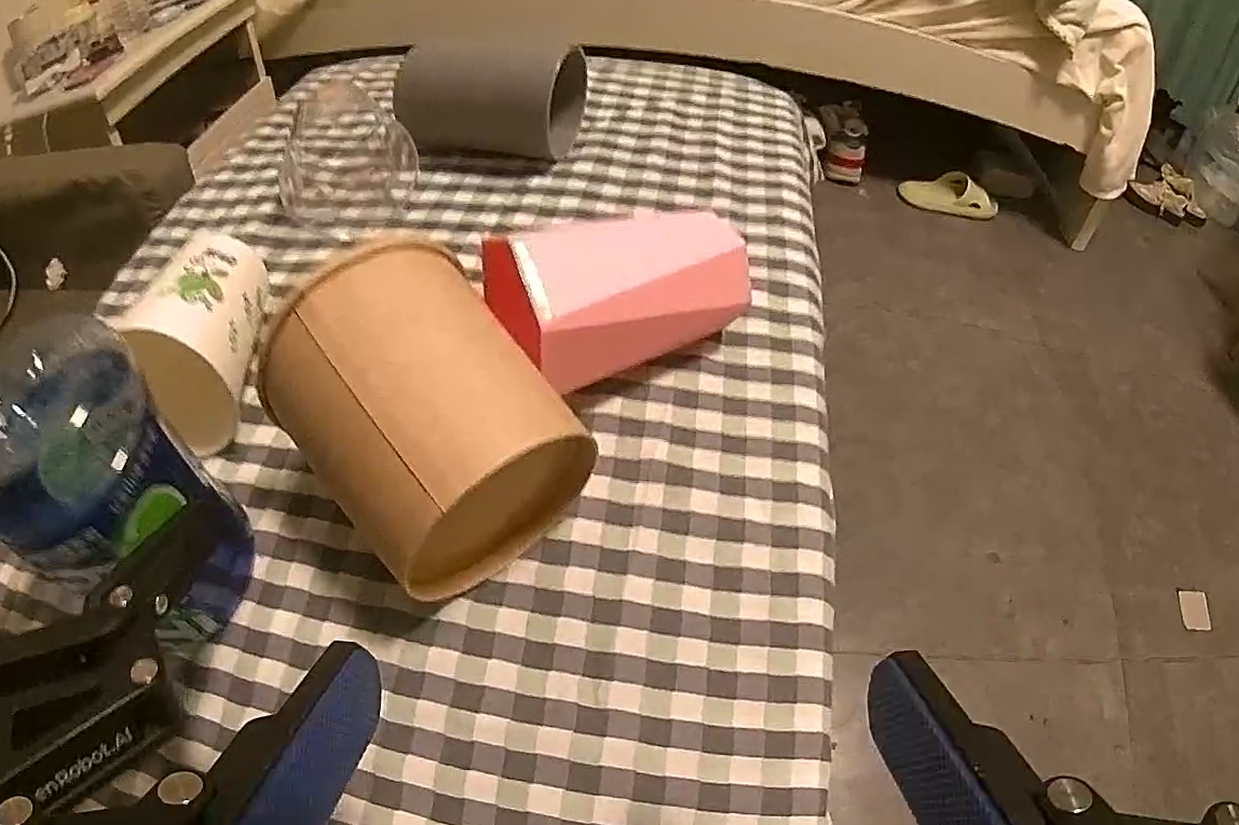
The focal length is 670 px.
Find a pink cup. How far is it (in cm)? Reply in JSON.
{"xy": [627, 296], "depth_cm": 22.9}
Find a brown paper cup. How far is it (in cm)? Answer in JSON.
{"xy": [422, 414], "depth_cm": 17.0}
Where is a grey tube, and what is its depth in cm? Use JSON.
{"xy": [492, 107], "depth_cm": 31.9}
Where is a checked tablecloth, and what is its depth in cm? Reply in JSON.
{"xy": [627, 565], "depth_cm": 22.8}
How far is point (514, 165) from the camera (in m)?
0.357
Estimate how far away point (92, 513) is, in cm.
13.6
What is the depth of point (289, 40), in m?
1.022
